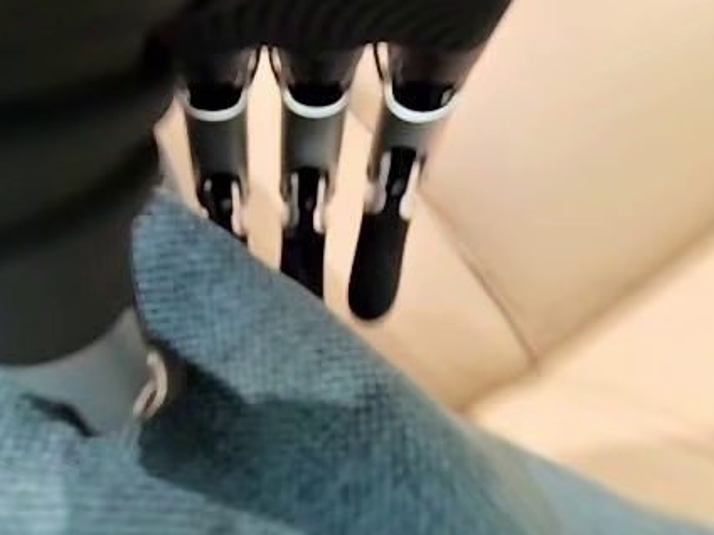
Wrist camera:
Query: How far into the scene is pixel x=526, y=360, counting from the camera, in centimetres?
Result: 43.9
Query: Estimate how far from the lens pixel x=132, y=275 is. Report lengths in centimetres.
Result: 7.3
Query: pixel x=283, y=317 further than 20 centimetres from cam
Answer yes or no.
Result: no
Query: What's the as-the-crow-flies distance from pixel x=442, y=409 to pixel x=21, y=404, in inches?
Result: 3.1
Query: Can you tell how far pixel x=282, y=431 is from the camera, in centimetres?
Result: 9.9
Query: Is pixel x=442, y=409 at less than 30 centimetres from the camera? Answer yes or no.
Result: yes
